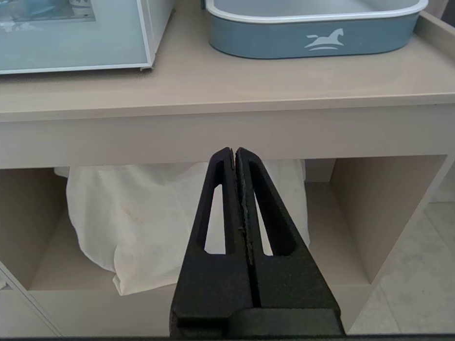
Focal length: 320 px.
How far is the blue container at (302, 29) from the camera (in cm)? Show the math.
Actual size ≈ 31.1 cm
Opposite edges: (210, 29), (413, 29)
Apparent size = 413 - 210 = 203 px
Depth = focal length · actual size / apparent size = 320 · 31.1 / 203 = 49.0 cm
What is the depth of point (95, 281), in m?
0.766
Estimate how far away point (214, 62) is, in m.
0.485
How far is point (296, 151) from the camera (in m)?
0.456
